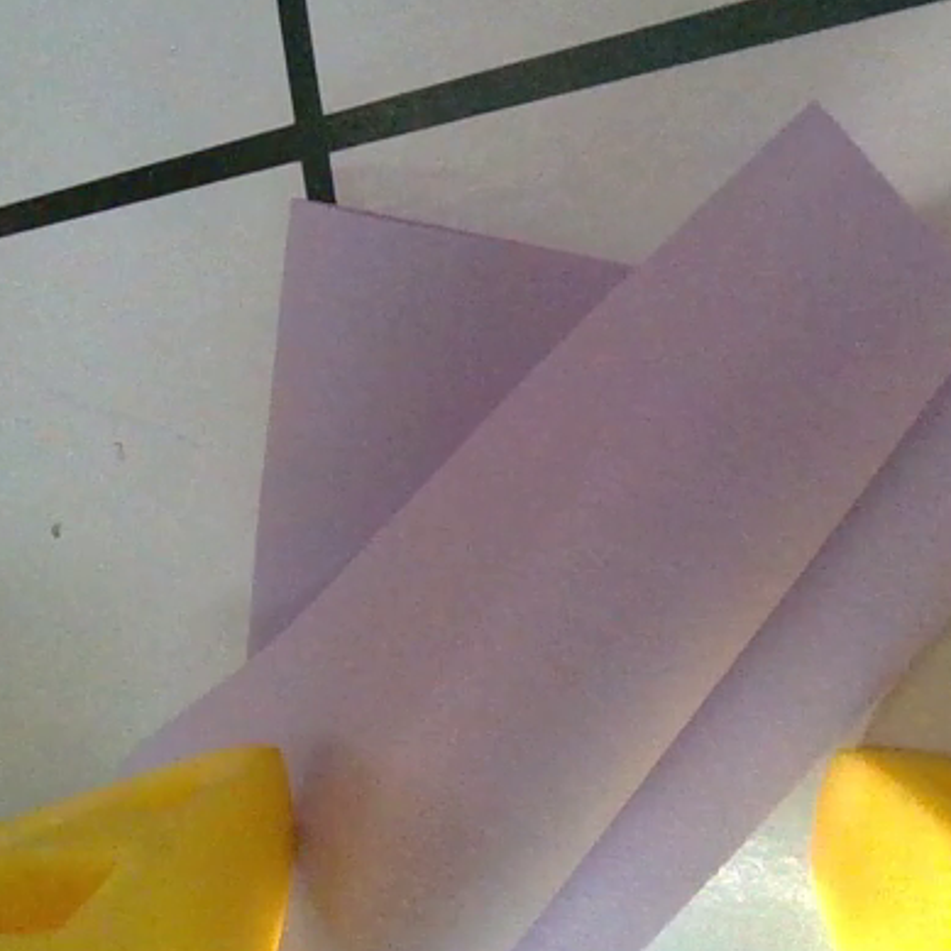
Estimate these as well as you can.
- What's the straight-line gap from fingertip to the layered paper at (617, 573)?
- around 2.9 centimetres
